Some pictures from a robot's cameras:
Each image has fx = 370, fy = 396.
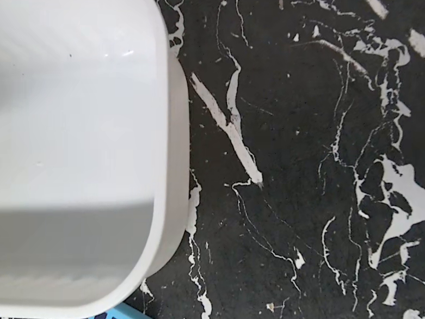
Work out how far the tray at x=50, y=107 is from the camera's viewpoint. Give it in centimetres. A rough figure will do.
Approximately 27 cm

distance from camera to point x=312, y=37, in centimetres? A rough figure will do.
Approximately 22 cm

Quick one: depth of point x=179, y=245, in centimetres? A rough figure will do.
Approximately 23 cm

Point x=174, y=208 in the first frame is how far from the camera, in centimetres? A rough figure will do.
Approximately 18 cm

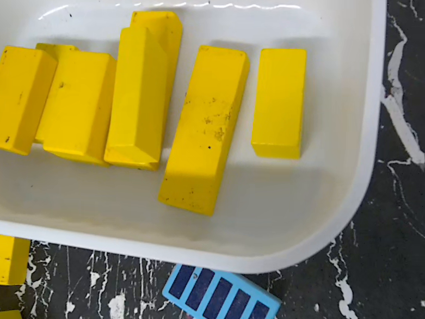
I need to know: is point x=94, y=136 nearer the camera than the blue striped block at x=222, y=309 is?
No

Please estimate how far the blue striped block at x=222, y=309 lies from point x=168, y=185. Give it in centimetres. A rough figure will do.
Approximately 7 cm

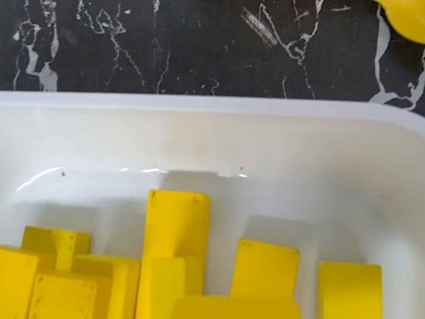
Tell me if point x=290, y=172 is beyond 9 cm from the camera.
Yes

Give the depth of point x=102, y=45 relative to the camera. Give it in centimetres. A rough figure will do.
Approximately 23 cm

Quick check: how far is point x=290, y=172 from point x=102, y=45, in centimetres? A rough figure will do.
Approximately 13 cm

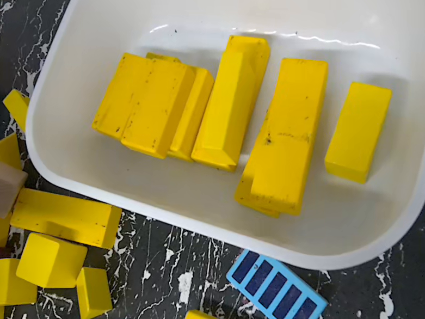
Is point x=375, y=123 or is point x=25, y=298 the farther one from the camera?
Point x=25, y=298

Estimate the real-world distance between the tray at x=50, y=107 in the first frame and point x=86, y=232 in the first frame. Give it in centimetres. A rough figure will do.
Approximately 9 cm

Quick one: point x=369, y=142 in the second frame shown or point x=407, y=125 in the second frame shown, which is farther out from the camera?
Point x=407, y=125 in the second frame shown

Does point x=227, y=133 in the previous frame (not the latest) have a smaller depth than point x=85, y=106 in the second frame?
Yes

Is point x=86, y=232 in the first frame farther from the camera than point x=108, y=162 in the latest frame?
No

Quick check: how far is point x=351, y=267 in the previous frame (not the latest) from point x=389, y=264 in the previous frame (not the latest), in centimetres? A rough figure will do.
Approximately 3 cm

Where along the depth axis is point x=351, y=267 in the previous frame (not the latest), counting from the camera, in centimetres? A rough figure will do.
Approximately 15 cm

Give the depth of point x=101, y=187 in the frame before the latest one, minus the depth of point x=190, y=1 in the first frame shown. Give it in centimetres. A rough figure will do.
-5 cm

